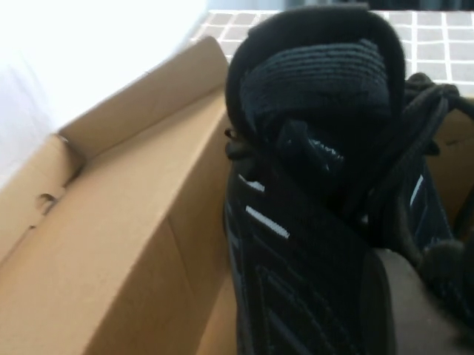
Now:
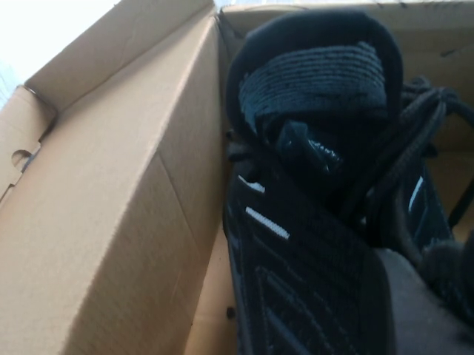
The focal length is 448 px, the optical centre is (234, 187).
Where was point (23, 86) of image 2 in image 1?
[55, 135]
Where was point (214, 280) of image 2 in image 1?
[211, 340]
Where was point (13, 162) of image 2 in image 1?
[37, 204]
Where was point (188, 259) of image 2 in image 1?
[187, 318]
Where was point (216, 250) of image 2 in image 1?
[217, 309]
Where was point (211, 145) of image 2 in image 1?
[221, 208]
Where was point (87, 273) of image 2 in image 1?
[86, 332]
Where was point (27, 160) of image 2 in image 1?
[50, 203]
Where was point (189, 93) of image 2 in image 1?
[204, 162]
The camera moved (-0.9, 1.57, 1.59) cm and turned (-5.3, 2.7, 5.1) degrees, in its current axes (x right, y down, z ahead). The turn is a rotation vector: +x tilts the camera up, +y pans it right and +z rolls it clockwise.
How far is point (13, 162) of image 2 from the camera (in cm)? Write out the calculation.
In image 1: (37, 204)
Lens distortion: small
With the camera's turn undone = (37, 204) rotated by (5.3, -2.7, -5.1) degrees = (12, 181)
Disparity in y = 181 − 162 = 19 px
Pixels from centre = 181 − 187 = -6 px
Depth = (focal length × move down − pixels from centre × move ahead) ÷ disparity = (448 × 1.57 − (-6) × 1.59) ÷ 19 = (703.36 − (-9.54)) ÷ 19 = 712.9 ÷ 19 = 37.5 cm
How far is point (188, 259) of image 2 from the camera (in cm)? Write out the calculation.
In image 1: (187, 318)
Lens distortion: small
With the camera's turn undone = (187, 318) rotated by (5.3, -2.7, -5.1) degrees = (177, 279)
Disparity in y = 279 − 259 = 20 px
Pixels from centre = 279 − 187 = 92 px
Depth = (focal length × move down − pixels from centre × move ahead) ÷ disparity = (448 × 1.57 − 92 × 1.59) ÷ 20 = (703.36 − 146.28) ÷ 20 = 557.08 ÷ 20 = 27.9 cm
